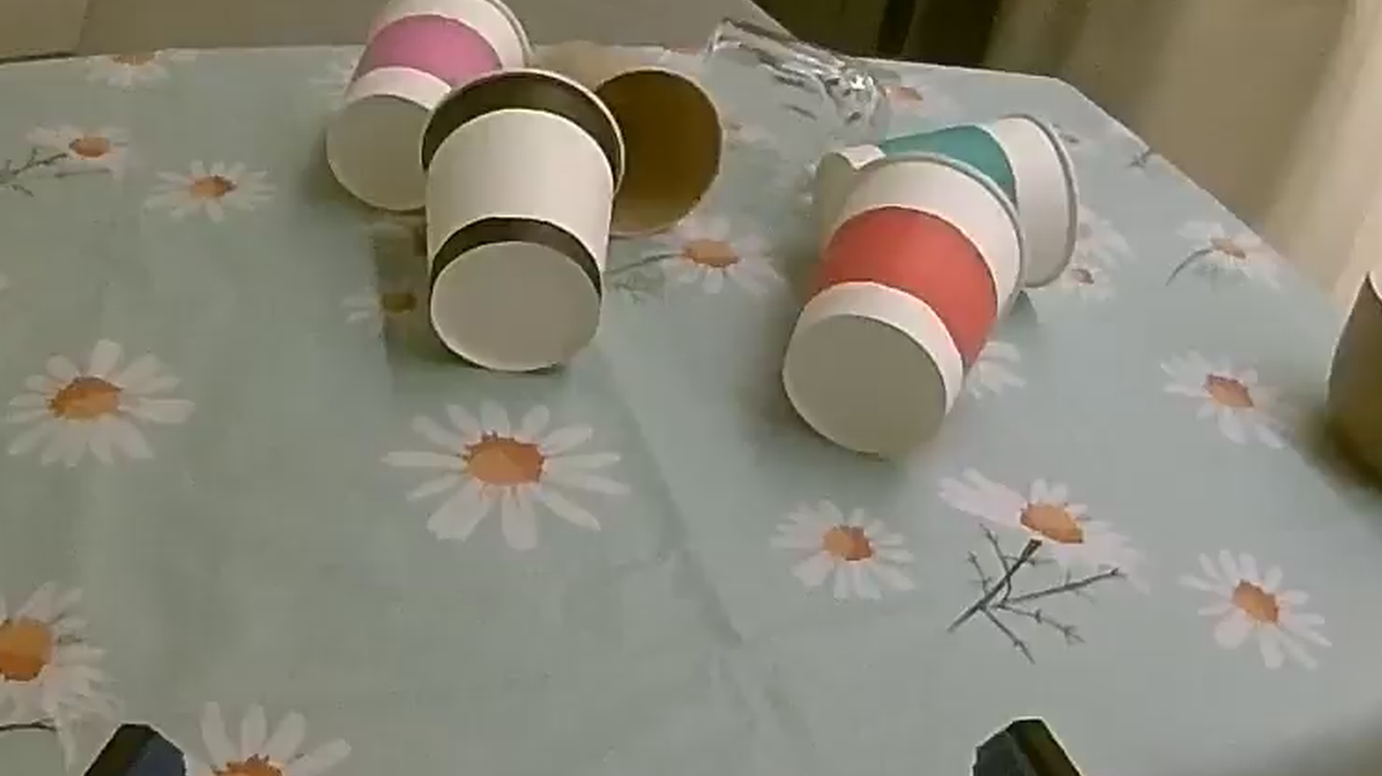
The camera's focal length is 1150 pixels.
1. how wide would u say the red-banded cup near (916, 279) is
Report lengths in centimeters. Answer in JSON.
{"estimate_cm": 5.8}
